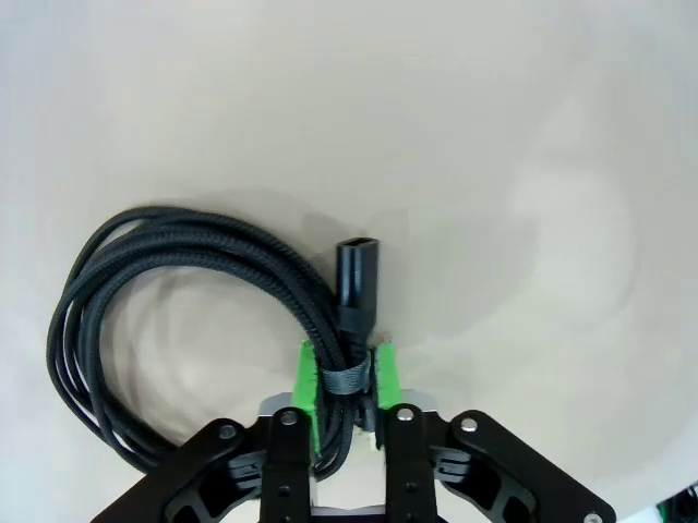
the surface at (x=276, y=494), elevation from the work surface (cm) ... 7.7
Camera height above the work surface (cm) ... 13.1
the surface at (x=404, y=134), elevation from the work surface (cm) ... 0.0
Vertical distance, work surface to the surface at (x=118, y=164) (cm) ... 0.0
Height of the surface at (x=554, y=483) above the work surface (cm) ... 8.3
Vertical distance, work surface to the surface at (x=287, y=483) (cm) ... 7.3
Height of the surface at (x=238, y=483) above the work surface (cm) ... 6.2
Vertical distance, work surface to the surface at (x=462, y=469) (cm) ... 6.5
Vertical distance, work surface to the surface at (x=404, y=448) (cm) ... 6.3
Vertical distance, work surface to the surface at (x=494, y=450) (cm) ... 6.8
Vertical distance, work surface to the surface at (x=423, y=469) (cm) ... 7.1
